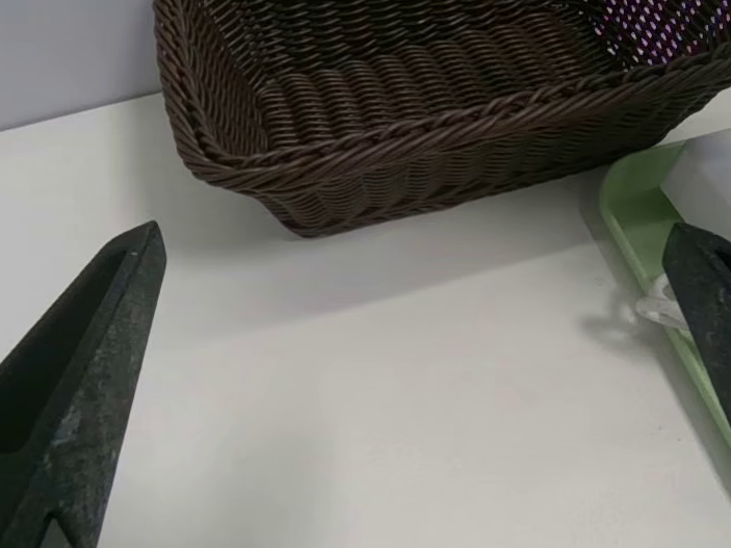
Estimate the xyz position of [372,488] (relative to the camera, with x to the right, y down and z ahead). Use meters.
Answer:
(0.003, 0.097, 0.306)

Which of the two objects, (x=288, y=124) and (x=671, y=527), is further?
(x=288, y=124)

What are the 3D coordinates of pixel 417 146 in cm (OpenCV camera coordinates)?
(2.2, -5.5, 28.6)

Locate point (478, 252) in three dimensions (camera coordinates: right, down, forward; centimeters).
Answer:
(6.2, -1.2, 36.8)

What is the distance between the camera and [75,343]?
0.086m

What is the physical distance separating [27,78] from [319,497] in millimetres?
333

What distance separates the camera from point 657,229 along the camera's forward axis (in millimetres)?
361

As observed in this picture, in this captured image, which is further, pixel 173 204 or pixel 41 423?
pixel 173 204

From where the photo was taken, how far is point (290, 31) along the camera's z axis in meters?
0.431

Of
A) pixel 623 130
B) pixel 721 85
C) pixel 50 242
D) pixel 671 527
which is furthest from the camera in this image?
pixel 50 242

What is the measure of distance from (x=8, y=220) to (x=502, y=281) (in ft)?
1.003

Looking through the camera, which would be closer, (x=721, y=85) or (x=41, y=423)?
(x=41, y=423)

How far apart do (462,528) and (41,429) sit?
25.1 cm

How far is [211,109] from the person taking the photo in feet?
1.115

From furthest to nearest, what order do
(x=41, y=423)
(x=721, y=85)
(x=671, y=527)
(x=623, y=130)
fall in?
(x=623, y=130)
(x=721, y=85)
(x=671, y=527)
(x=41, y=423)

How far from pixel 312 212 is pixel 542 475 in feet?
0.553

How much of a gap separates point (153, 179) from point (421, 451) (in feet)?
0.791

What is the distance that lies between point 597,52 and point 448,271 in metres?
0.188

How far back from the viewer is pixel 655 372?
321 mm

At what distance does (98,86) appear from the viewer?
0.452 metres

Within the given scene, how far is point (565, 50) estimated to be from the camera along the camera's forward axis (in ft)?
1.417

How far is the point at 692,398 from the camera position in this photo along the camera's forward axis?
313 millimetres

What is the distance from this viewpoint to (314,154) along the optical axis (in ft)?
0.945
